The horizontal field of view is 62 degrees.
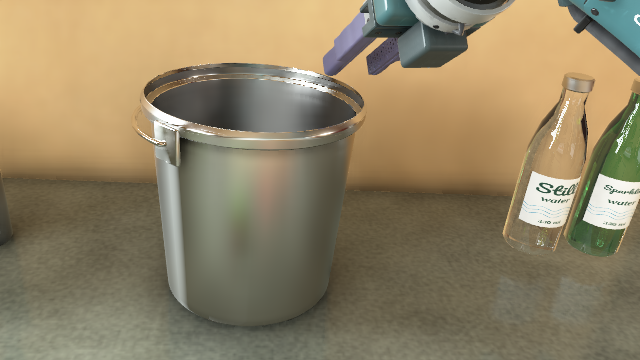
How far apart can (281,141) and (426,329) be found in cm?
23.3

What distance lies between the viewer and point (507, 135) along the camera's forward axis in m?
0.715

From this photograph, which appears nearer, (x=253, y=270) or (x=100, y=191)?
(x=253, y=270)

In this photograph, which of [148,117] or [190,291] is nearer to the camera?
[148,117]

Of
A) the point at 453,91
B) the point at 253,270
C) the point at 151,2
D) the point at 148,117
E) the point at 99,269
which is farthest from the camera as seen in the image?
the point at 453,91

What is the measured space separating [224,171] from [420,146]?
0.378 meters

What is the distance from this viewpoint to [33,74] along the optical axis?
2.045 ft

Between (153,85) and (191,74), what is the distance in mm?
52

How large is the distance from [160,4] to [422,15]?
15.03 inches

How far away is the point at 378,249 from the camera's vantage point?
599 mm

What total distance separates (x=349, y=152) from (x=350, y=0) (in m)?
0.249

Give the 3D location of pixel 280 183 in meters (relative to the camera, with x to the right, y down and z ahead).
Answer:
(-0.030, 0.003, 0.403)

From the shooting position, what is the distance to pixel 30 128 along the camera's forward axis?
65.2cm

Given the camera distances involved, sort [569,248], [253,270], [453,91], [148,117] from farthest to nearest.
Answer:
[453,91], [569,248], [253,270], [148,117]

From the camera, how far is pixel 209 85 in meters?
0.524

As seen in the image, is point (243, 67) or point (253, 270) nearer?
point (253, 270)

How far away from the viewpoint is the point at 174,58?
2.065 feet

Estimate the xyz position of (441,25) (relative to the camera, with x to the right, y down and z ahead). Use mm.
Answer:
(73, -93, 323)

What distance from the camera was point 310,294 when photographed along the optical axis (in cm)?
48.6

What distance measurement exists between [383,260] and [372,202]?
129 millimetres

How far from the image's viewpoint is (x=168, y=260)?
0.483m

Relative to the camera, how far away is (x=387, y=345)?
1.529 ft

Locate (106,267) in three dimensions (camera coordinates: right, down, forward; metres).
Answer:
(-0.211, 0.086, 0.528)
